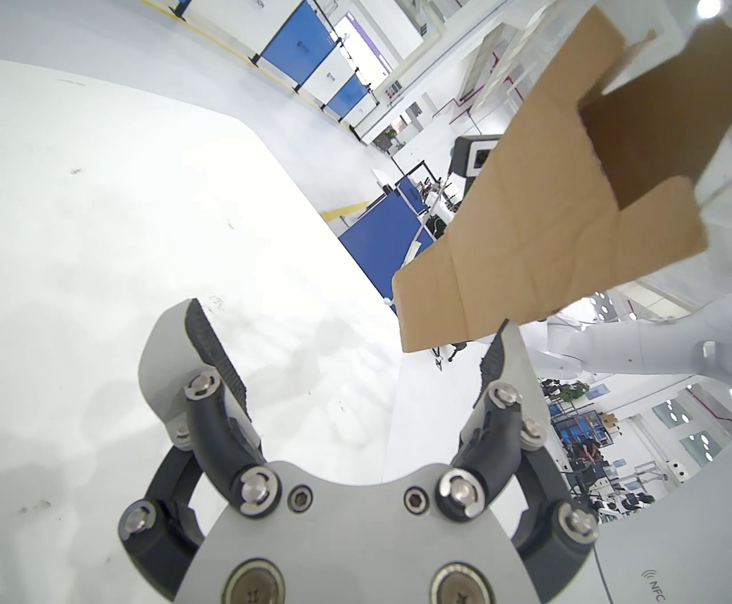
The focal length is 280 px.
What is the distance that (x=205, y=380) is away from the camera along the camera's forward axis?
0.079 meters

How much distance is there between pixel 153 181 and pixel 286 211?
9.27 inches

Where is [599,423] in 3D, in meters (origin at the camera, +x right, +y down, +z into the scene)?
(4.707, 2.208, 5.020)

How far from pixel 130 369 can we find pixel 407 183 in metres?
3.262

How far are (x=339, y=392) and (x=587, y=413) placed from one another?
6.885 meters

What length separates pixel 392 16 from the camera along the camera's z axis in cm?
502.5

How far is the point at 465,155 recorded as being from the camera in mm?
251

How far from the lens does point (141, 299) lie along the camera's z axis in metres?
0.219

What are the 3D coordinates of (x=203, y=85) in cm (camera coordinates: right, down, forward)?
(-124.7, -182.3, 210.4)

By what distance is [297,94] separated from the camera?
435.4cm

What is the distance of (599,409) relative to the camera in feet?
16.511

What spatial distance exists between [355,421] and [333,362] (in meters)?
0.082

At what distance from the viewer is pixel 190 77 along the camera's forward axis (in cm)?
200.6

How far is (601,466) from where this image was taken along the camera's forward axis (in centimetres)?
473.2

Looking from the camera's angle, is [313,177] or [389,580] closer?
[389,580]

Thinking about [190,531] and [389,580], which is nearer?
[389,580]

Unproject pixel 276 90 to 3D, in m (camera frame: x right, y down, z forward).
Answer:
(-1.101, -3.009, 3.625)

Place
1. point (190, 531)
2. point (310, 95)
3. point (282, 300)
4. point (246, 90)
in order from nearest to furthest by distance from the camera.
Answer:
point (190, 531) → point (282, 300) → point (246, 90) → point (310, 95)

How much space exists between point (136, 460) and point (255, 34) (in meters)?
4.687

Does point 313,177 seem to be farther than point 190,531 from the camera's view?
Yes

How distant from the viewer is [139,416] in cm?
17.7

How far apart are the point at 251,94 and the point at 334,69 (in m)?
2.401

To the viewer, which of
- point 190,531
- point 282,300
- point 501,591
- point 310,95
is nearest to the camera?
point 501,591
